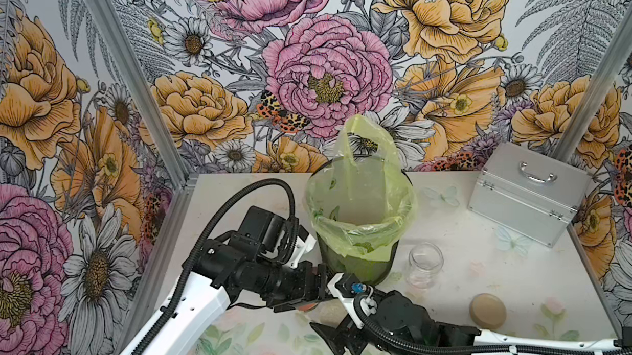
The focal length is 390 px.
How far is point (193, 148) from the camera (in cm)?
120.2
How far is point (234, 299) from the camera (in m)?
0.532
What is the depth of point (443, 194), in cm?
119.2
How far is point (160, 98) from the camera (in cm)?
106.0
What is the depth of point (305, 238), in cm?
71.7
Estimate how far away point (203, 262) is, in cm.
51.8
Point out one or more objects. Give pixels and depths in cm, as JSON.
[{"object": "yellow-green plastic bin bag", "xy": [361, 200], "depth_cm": 98.7}]
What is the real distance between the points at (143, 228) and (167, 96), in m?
0.367
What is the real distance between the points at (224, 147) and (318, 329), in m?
0.741
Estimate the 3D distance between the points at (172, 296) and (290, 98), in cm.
71.5
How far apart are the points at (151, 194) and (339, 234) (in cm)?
65.4
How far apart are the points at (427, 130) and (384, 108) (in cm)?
15.5
